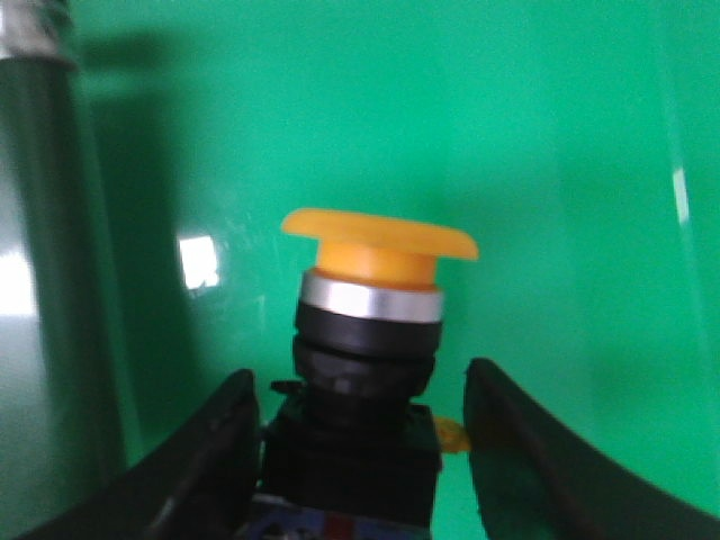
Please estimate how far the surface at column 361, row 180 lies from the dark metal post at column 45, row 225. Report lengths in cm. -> 10.0
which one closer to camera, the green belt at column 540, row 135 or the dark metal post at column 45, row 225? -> dark metal post
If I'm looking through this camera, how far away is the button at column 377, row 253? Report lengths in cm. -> 10.3
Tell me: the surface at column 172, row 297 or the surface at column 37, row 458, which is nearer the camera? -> surface at column 37, row 458
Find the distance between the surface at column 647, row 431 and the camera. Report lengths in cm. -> 20.7
